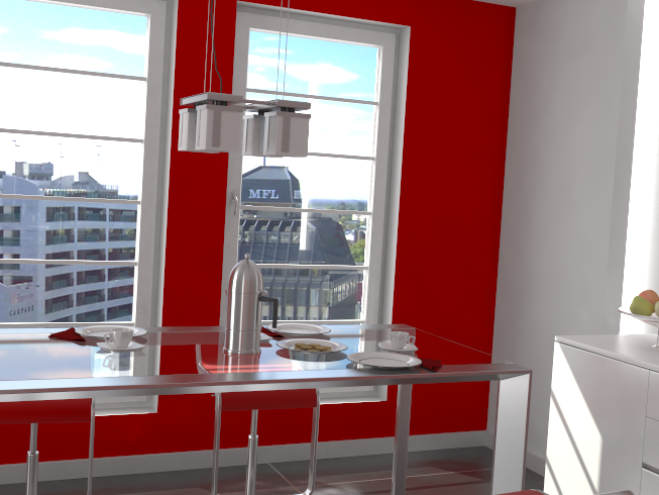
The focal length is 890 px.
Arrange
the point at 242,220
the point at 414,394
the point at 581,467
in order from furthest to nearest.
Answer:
the point at 414,394, the point at 242,220, the point at 581,467

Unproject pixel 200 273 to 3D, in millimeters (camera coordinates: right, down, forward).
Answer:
(-657, 130, 4584)

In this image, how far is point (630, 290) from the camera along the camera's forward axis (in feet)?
15.0

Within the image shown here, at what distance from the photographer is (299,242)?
16.1 feet

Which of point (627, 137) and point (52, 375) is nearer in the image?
point (52, 375)

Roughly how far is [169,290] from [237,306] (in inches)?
79.4

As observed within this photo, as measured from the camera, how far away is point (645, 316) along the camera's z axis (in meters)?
3.68

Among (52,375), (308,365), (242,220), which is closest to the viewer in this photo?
(52,375)

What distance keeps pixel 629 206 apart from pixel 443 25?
1.44 m

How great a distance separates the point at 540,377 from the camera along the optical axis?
4.90 m

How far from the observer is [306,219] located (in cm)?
492

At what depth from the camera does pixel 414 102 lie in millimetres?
4978

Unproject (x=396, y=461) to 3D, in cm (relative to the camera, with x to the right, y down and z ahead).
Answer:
(24, 78, 327)

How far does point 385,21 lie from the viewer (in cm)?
486

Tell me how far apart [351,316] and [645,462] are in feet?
6.51

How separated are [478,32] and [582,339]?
2.02m

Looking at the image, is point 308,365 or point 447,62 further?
point 447,62

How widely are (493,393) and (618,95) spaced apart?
1.92 m

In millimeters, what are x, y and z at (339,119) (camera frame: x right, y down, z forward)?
(56, -708, 4945)

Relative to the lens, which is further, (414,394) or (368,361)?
(414,394)

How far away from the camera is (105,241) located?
4504mm

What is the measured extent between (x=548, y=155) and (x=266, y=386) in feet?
9.91

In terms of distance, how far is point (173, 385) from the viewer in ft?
7.17
